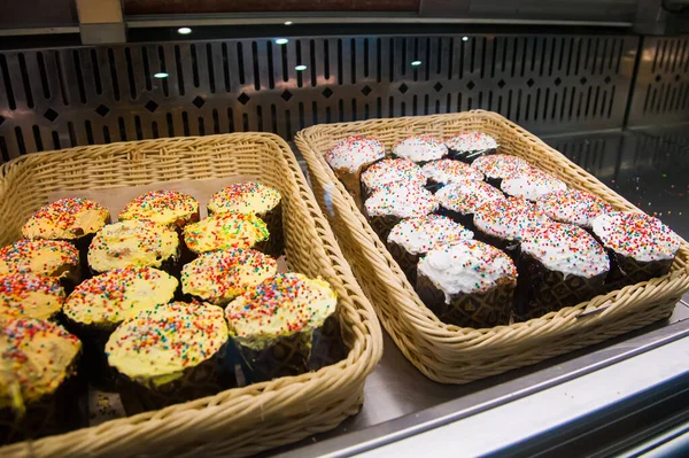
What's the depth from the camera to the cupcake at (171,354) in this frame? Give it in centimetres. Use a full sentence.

In camera coordinates, the cupcake at (171,354) has a depth of 47.5 cm.

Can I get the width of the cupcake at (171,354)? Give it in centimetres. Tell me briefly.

In reality, the cupcake at (171,354) is 7.9 cm wide.

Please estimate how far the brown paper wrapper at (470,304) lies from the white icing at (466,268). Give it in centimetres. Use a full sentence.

The white icing at (466,268) lies at a distance from the brown paper wrapper at (470,304) of about 2.8 cm.

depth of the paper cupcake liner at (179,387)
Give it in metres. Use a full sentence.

From where the picture was taken, the paper cupcake liner at (179,387) is about 0.471 m away.

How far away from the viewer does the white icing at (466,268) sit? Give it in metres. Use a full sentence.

The distance from the camera to the white icing at (466,268) is 0.538 m.

